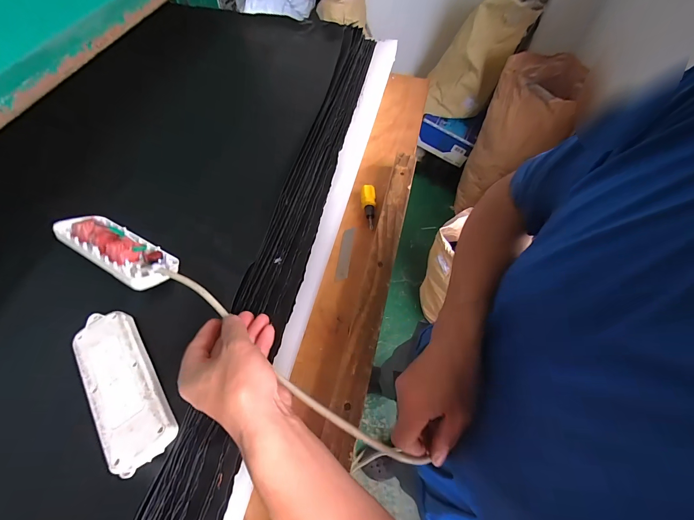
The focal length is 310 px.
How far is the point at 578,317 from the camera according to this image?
0.214m

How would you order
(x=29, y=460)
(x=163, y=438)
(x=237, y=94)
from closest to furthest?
(x=163, y=438), (x=29, y=460), (x=237, y=94)

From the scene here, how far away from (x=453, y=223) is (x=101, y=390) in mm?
1055

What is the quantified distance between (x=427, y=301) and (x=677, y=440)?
1.257 meters

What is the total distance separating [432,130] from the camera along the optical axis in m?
1.814

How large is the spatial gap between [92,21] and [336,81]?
1.379 feet

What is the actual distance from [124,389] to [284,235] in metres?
0.243

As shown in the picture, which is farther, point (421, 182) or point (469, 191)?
point (421, 182)

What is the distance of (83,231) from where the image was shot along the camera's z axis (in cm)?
37.7

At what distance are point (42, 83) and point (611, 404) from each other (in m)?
0.748

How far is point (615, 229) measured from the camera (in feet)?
0.678

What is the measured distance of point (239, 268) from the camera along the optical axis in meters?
0.381

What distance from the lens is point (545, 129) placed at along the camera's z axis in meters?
1.361

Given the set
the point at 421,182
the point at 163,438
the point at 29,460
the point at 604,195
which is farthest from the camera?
the point at 421,182

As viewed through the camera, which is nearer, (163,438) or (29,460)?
(163,438)

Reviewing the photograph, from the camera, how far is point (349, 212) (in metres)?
0.531

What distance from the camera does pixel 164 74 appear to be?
0.683m

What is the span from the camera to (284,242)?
43.0 cm

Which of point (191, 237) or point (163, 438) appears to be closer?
point (163, 438)

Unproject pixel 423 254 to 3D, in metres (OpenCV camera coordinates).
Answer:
(0.418, -0.031, 1.692)

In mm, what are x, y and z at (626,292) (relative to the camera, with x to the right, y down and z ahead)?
(169, 20, 188)

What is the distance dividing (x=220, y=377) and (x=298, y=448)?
79 millimetres

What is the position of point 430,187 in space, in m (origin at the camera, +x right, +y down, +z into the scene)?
(0.548, -0.475, 2.034)
